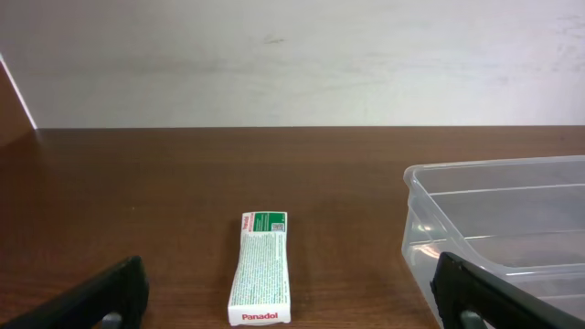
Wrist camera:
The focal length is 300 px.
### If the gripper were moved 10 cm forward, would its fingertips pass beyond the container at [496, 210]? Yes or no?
No.

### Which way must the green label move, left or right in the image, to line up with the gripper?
Right.

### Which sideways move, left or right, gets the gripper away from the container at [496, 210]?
Left.

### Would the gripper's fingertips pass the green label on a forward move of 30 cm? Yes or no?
Yes.

